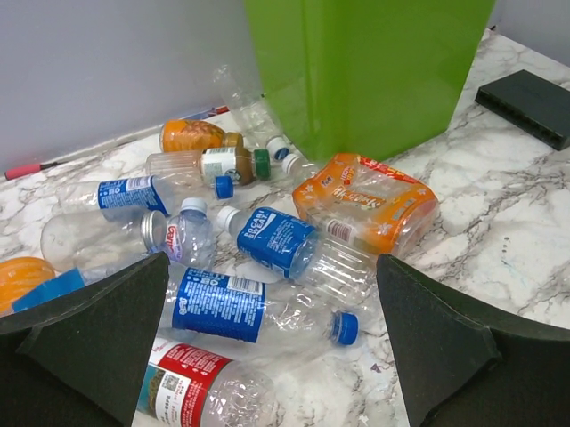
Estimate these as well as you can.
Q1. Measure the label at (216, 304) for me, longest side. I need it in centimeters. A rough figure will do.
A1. 8 centimetres

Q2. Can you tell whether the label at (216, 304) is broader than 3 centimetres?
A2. Yes

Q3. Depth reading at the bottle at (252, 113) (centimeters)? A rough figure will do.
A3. 58 centimetres

